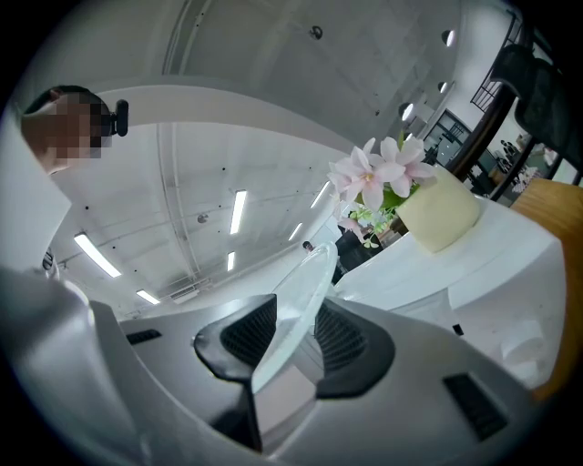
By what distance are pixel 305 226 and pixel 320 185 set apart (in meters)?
1.986

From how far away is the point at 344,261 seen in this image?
1443mm

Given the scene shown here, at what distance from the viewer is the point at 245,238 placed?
4.070 m

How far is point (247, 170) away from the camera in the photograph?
2510 mm

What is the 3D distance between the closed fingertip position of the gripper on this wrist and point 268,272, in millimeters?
5480

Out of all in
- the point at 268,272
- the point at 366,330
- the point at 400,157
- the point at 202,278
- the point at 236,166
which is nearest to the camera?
the point at 366,330

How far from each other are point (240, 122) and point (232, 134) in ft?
4.603

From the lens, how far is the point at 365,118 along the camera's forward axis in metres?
2.417

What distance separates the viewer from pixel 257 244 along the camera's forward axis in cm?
482.7

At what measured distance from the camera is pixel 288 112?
94.5 centimetres

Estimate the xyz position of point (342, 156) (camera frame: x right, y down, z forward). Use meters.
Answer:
(1.379, -2.127, 3.612)

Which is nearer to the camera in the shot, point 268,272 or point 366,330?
point 366,330

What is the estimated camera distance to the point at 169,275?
9.323 feet

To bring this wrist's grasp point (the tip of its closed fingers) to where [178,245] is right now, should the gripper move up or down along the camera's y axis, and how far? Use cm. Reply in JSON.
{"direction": "down", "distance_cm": 31.4}

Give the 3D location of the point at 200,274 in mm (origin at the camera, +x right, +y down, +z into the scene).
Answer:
(-3060, 1485, 3856)

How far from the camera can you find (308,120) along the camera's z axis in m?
1.126

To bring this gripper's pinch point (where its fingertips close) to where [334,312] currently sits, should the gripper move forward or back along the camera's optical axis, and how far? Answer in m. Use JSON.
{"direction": "back", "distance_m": 0.029}

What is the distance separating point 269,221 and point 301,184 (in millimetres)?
1501

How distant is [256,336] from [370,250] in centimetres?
137.0

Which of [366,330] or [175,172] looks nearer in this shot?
[366,330]

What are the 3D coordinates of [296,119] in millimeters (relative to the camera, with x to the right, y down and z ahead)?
(17, -987, 1046)

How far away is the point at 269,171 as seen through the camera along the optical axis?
2862 millimetres

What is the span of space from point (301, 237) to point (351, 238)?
16.196 ft

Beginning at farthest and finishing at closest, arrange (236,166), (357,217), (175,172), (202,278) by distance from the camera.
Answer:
1. (202,278)
2. (236,166)
3. (175,172)
4. (357,217)

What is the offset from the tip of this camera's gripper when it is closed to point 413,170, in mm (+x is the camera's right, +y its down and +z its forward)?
(133, -115, 6)

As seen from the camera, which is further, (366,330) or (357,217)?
(357,217)

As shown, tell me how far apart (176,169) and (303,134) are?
1.890 m
